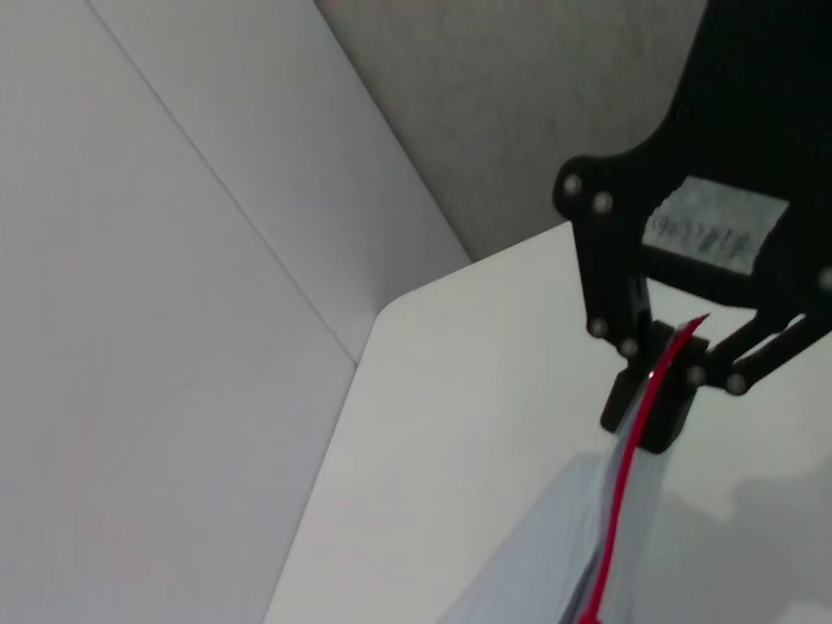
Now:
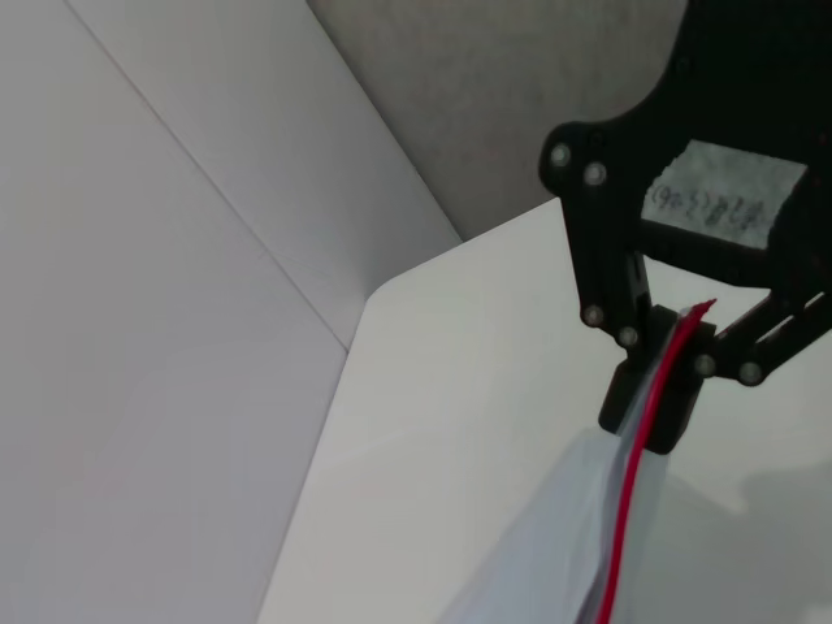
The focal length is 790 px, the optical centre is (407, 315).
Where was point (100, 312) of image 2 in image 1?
[122, 317]
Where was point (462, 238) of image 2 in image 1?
[471, 258]
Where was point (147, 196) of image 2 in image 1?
[170, 208]
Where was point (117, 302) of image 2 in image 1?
[138, 308]
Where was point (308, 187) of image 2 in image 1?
[324, 204]
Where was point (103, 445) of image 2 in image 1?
[119, 446]
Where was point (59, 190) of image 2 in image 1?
[87, 199]
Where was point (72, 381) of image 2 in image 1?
[92, 383]
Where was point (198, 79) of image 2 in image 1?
[222, 97]
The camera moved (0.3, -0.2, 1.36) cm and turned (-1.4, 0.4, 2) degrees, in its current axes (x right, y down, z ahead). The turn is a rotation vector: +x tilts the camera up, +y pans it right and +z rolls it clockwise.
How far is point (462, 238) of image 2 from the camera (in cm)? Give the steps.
In image 1: (471, 258)
Lens distortion: small
With the camera's turn undone = (471, 258) rotated by (1.4, -0.4, -2) degrees = (463, 236)
Parallax in y = 236 − 238 = -2 px, too small to triangulate
Depth by eye ≈ 88.9 cm
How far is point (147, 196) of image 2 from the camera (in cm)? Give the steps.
In image 1: (170, 208)
Lens distortion: small
With the camera's turn undone = (170, 208) rotated by (1.4, -0.4, -2) degrees = (159, 197)
Parallax in x = 159 − 147 = 12 px
Pixels from centre = 159 − 407 = -248 px
Depth = (focal length × move right − pixels from centre × move ahead) ÷ parallax = (790 × 0.3 − (-248) × 1.36) ÷ 12 = (237 − (-337.28)) ÷ 12 = 574.28 ÷ 12 = 47.9 cm
